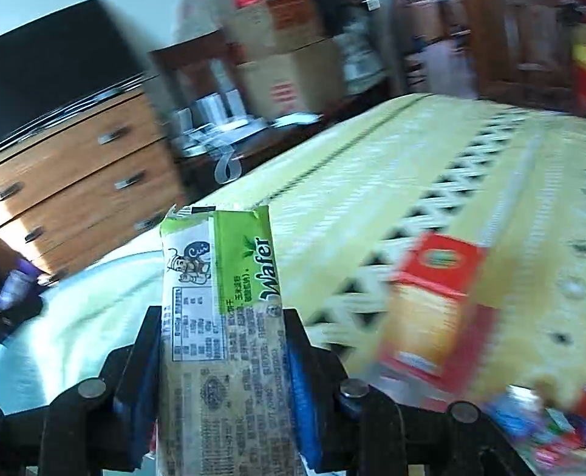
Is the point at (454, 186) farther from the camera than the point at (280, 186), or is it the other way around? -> The point at (280, 186) is deeper.
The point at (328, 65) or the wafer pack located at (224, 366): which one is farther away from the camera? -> It's the point at (328, 65).
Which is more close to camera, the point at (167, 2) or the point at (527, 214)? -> The point at (527, 214), it seems.
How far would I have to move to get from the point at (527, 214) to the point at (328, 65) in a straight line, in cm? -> Around 141.4 centimeters, point to point.
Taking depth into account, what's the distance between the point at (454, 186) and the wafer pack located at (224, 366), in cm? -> Best guess: 72.8 centimeters.
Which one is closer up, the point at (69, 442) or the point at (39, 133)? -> The closer one is the point at (69, 442).
